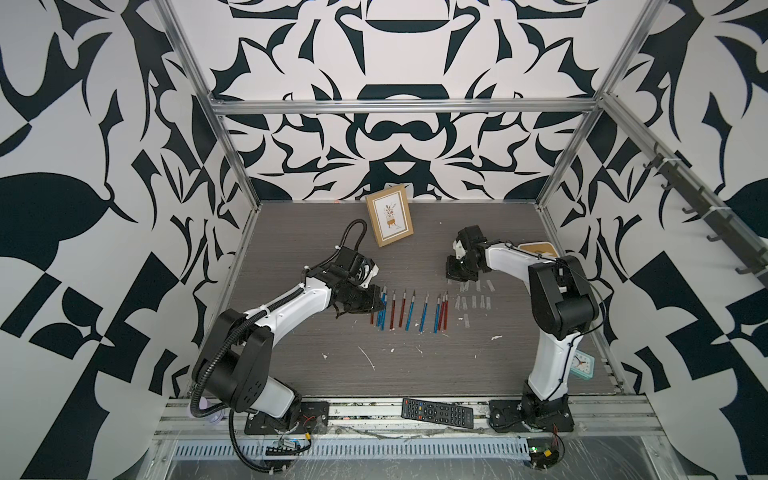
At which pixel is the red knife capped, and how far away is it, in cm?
(401, 319), 92.2 cm
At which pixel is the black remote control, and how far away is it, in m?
(415, 409), 0.761 m
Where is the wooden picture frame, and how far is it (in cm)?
(389, 211), 106.2 cm
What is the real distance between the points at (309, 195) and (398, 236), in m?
0.42
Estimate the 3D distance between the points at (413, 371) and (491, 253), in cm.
39.0
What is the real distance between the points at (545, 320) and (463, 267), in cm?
34.0
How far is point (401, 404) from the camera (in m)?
0.78
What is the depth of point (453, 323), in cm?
91.9
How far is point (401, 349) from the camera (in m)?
0.87
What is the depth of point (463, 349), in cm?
86.5
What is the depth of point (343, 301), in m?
0.73
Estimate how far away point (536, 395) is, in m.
0.66
